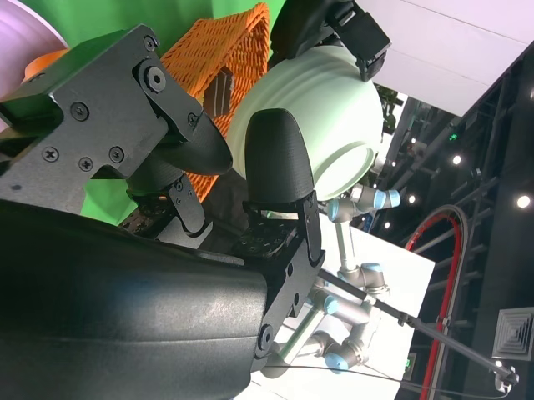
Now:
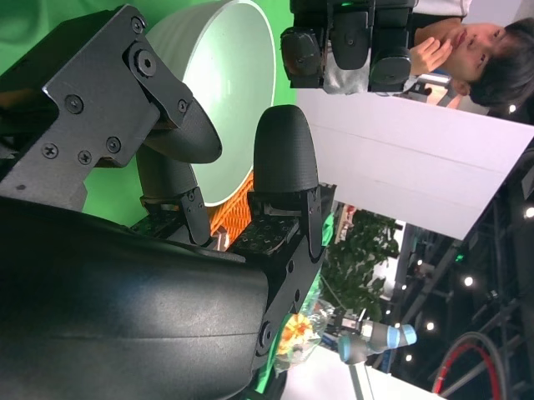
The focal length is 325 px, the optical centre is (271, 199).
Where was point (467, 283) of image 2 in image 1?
[455, 162]
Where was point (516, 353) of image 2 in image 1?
[482, 223]
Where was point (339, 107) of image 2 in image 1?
out of view
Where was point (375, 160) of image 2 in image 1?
[386, 22]
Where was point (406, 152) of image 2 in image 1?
[424, 13]
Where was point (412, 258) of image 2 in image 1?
[406, 136]
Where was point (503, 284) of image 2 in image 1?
[489, 163]
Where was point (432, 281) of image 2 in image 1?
[422, 158]
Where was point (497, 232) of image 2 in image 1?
[498, 113]
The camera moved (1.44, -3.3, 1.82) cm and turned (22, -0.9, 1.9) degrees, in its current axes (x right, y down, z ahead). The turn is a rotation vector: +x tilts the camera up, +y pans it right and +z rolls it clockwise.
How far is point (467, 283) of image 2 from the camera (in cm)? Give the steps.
Match in image 1: (455, 162)
Lens distortion: small
Without the rotation = (455, 162) rotated by (-22, 0.9, -1.9) degrees = (468, 283)
Shift in x = 468 - 467 = 1 px, too small to triangulate
Depth by eye ≈ 489.8 cm
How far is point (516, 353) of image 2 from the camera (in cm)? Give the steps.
Match in image 1: (482, 223)
Lens distortion: small
Without the rotation = (482, 223) rotated by (-22, 0.9, -1.9) degrees = (516, 352)
Shift in y = 352 - 353 = -1 px, too small to triangulate
Depth by eye ≈ 368.5 cm
